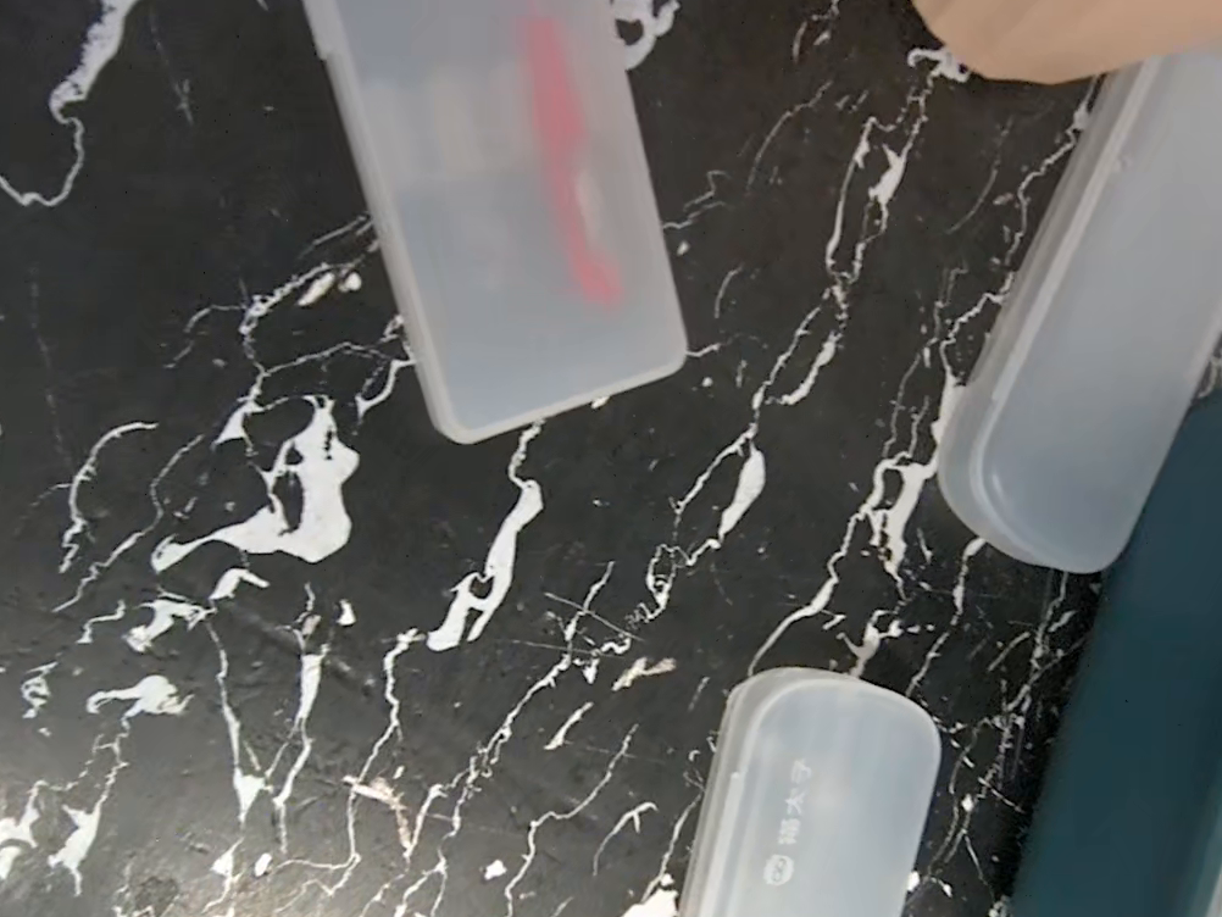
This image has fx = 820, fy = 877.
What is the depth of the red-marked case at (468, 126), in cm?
19.8
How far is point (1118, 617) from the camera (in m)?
0.276
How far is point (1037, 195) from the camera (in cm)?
26.8
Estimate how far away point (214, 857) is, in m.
0.217
